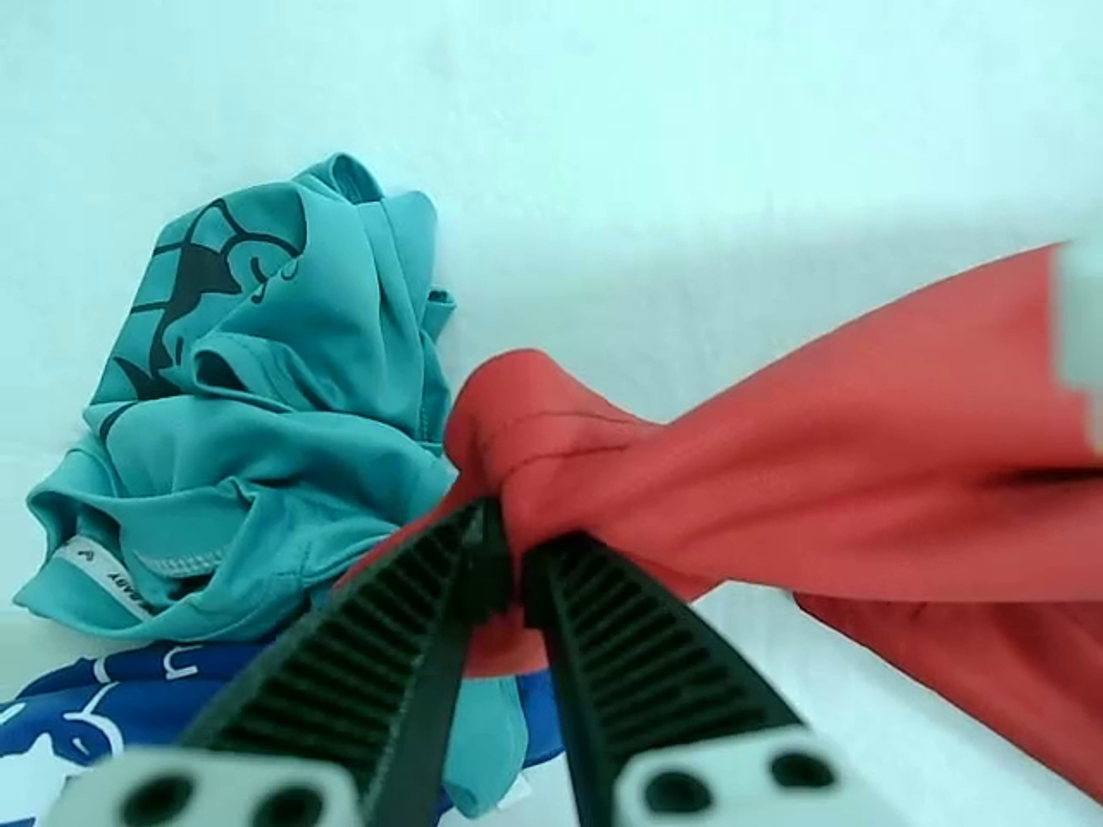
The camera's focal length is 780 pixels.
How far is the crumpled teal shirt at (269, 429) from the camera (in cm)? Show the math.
Actual size ≈ 15.7 cm
Endpoints: (164, 640), (386, 196)
Size in the image = √((386 - 164)² + (640 - 196)²) = 496 px
Distance from the camera = focal length · actual size / size in the image = 780 · 15.7 / 496 = 24.7 cm
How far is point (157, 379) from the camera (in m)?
0.262
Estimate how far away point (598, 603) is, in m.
0.105
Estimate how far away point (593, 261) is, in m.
0.270
